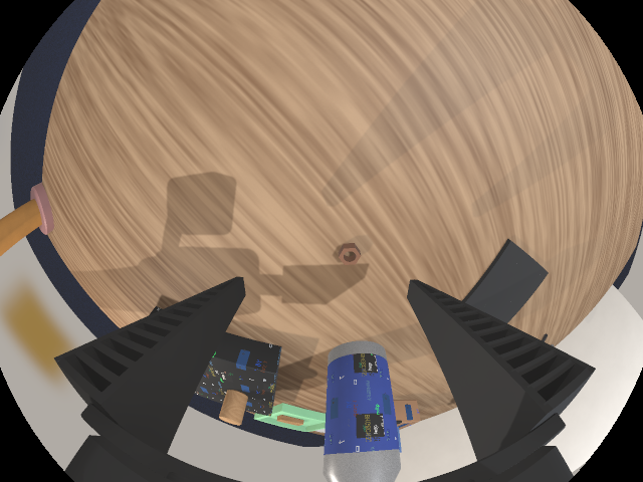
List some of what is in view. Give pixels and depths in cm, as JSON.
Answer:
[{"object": "tile", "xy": [506, 283], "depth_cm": 15.0}, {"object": "bottle", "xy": [360, 416], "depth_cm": 12.5}, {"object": "box", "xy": [242, 372], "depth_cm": 17.9}, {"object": "cylinder", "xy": [233, 407], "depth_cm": 18.9}, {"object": "nut", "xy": [349, 258], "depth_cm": 14.4}, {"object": "block", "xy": [289, 420], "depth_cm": 33.3}]

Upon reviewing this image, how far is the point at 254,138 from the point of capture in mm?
112

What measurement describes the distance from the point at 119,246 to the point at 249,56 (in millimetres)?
219

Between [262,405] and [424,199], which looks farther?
[262,405]

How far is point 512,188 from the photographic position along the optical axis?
4.44 inches

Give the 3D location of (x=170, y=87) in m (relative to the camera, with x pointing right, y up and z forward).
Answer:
(-0.101, 0.102, 0.092)

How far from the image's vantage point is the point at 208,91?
0.096m

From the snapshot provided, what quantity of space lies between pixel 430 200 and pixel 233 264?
148 millimetres

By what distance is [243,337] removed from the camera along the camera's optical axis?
0.200 m

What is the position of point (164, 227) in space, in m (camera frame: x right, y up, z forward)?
(-0.129, 0.011, 0.143)

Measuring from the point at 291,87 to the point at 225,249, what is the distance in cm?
11.9

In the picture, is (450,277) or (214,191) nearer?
(214,191)

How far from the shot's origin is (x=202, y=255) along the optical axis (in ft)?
0.504

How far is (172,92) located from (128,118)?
0.170 feet

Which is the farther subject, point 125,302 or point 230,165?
point 125,302

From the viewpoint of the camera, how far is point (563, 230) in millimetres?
122

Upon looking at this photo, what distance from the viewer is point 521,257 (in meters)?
0.135

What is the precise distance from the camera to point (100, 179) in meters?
0.122
